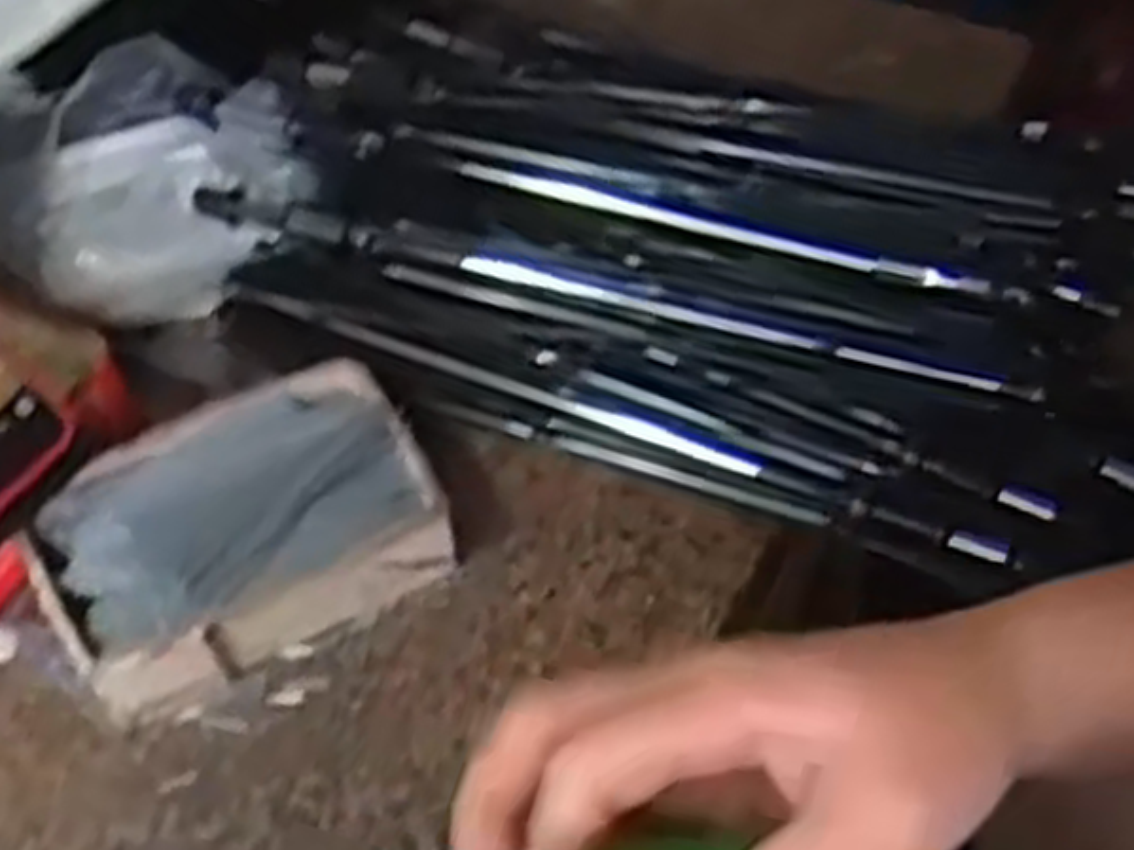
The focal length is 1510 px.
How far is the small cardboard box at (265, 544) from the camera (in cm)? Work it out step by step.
Edges: (55, 637), (418, 442)
True size ≈ 14.2 cm
Size in the image = √((418 − 55)² + (637 − 442)²) = 412 px
Distance from the camera = focal length × true size ÷ size in the image = 1510 × 14.2 ÷ 412 = 52.0 cm
